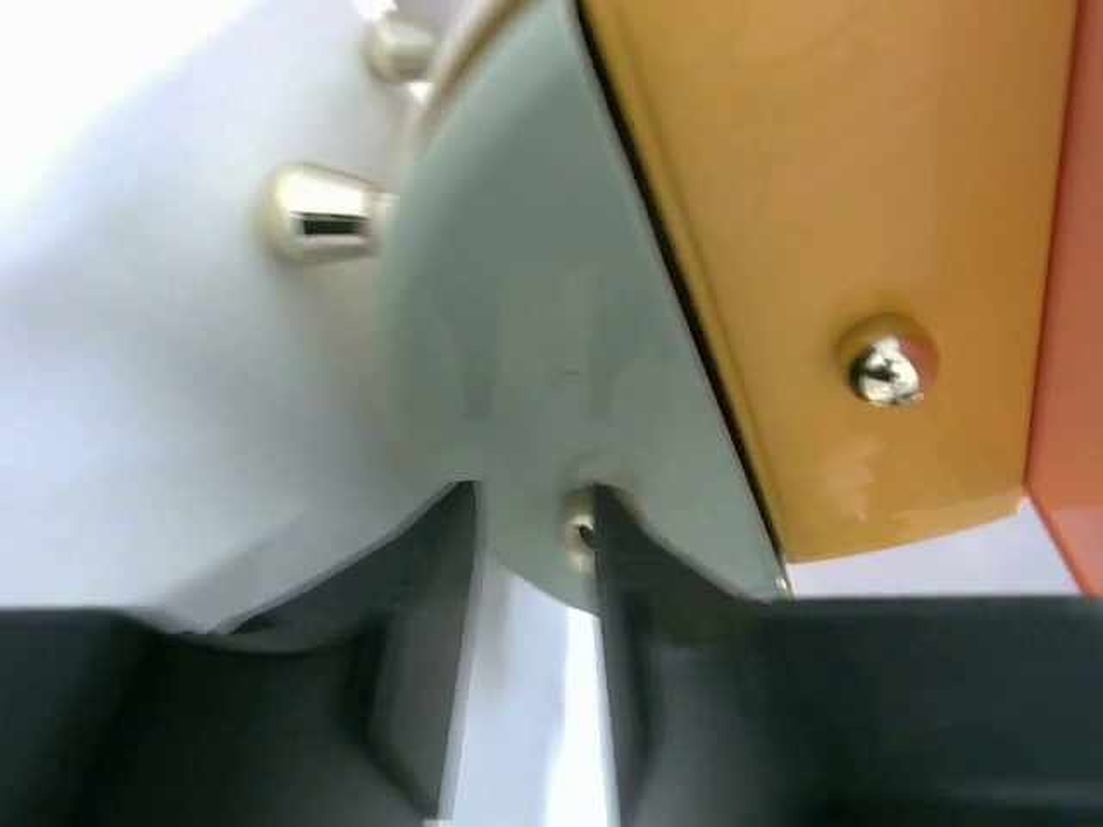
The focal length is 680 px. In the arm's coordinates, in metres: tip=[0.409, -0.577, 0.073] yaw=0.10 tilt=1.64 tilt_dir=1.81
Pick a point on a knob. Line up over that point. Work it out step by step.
Knob: pixel (319, 214)
Going straight down, the gripper lands at: (348, 561)
Offset right in the picture ≈ -0.058 m
Offset up in the picture ≈ 0.064 m
Picture right, in the arm's axes = (cos(yaw), sin(yaw)) = (cos(0.10), sin(0.10)) = (0.995, 0.100)
Picture up, in the arm's axes = (-sin(yaw), cos(yaw)) = (-0.100, 0.995)
Move = offset right * picture right + offset up * picture up = -0.058 * (0.995, 0.100) + 0.064 * (-0.100, 0.995) = (-0.064, 0.058) m
Target = tip + move = (0.409, -0.577) + (-0.064, 0.058) = (0.345, -0.519) m
Length of the move = sqrt((-0.064)^2 + 0.058^2) = 0.086 m
Lined up before moving (within 0.02 m)? 0.086 >= 0.02, so no
